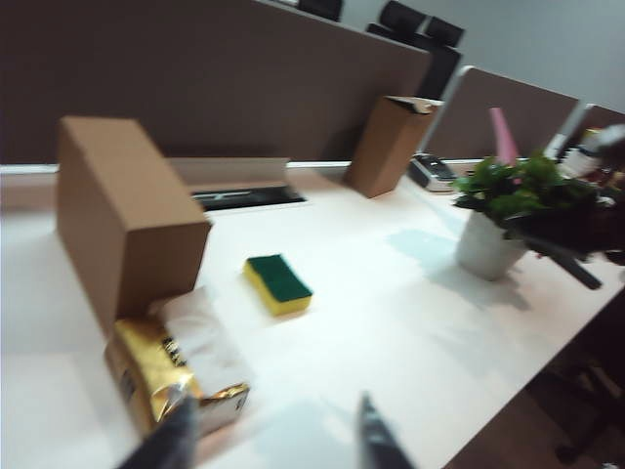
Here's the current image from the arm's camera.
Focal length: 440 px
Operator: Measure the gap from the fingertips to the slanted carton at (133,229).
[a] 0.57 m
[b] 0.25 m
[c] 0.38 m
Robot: [c] 0.38 m
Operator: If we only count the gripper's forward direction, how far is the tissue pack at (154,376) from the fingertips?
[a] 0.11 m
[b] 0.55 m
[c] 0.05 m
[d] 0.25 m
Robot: [d] 0.25 m
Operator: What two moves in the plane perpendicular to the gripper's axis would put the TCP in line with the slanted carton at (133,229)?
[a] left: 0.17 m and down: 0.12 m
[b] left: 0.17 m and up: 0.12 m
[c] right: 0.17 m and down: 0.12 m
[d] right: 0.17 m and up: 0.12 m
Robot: [a] left: 0.17 m and down: 0.12 m
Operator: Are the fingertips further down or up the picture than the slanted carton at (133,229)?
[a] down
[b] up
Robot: [a] down
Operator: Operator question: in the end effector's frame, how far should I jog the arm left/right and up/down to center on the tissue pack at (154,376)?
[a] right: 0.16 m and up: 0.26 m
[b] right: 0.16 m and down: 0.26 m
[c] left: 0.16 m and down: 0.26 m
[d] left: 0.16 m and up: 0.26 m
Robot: [c] left: 0.16 m and down: 0.26 m
